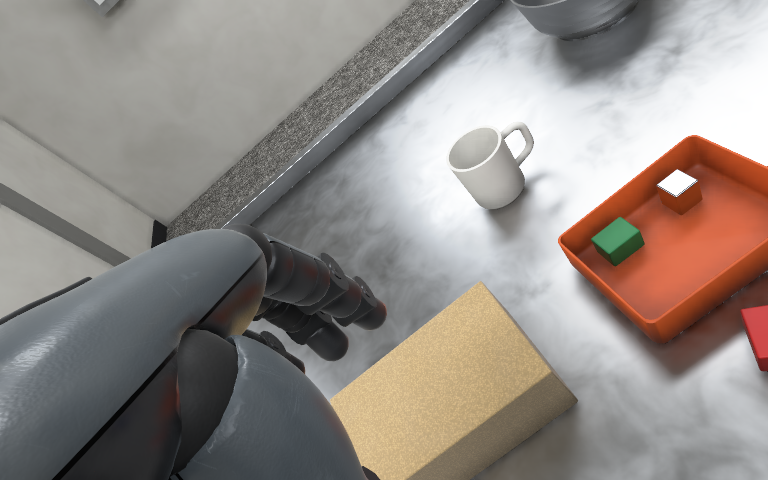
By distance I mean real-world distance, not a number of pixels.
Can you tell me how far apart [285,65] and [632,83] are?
3.178m

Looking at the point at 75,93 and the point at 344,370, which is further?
the point at 75,93

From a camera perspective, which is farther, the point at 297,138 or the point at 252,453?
the point at 297,138

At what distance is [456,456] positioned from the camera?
0.442 meters

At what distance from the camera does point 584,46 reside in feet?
2.471

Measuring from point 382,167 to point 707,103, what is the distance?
510 mm

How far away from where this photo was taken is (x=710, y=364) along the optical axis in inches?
16.43

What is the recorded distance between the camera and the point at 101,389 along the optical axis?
0.203ft

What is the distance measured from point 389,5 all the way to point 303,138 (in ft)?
3.908

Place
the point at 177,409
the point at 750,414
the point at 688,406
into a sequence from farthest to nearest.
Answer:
the point at 688,406 > the point at 750,414 > the point at 177,409

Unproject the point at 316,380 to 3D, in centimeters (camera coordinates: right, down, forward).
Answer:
(-9.7, 20.3, 68.2)

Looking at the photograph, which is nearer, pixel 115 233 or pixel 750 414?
pixel 750 414

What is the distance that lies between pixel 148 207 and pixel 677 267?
12.749ft

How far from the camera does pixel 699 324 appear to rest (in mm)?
440

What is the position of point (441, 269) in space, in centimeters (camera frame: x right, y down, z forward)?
(8.1, 4.1, 66.3)

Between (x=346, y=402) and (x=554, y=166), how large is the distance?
413 millimetres

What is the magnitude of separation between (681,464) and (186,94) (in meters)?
3.590

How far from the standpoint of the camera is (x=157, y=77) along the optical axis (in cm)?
322.3

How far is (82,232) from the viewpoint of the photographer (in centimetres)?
274.1

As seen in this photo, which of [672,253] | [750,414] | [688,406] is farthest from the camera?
[672,253]

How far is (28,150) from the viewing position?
10.074ft

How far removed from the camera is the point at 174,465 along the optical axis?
0.255 feet

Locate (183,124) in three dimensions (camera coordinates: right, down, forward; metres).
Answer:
(-1.463, -0.843, 3.448)
